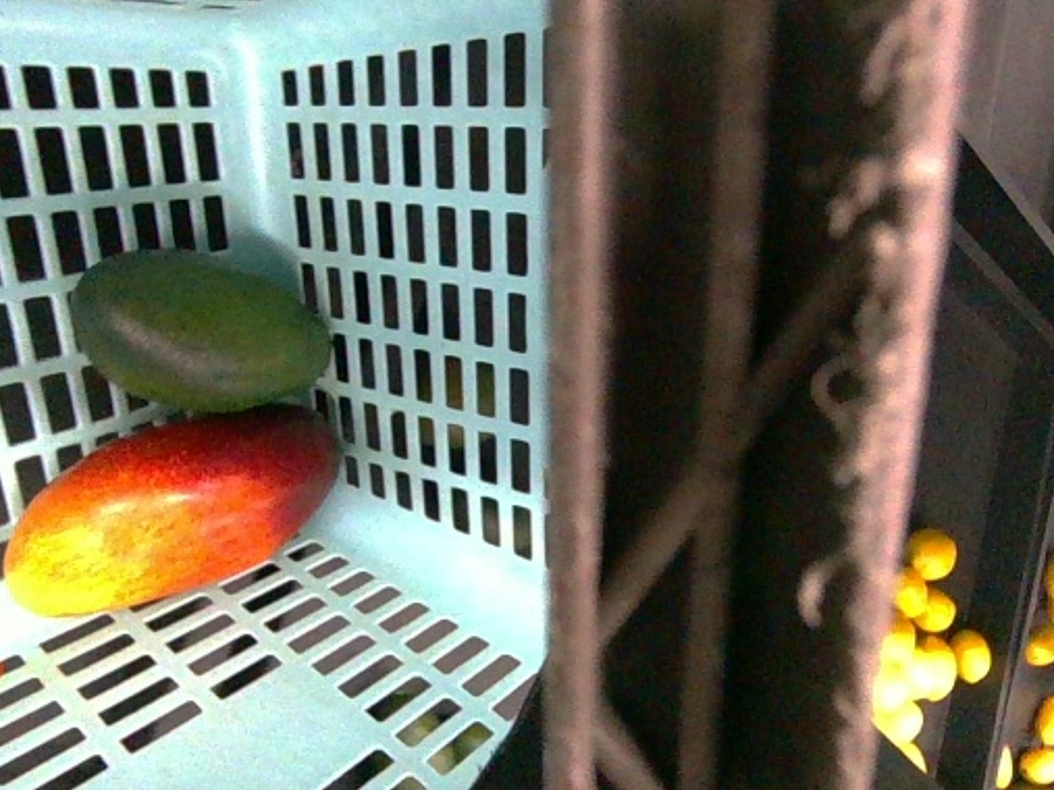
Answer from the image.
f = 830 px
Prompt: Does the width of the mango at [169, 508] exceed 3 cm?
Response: Yes

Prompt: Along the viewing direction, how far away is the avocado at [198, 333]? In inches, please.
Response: It's about 10.3 in away.

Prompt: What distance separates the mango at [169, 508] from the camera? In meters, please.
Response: The mango at [169, 508] sits about 0.263 m away.

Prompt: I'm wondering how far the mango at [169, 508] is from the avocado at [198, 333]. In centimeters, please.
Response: Roughly 5.6 cm in a straight line.

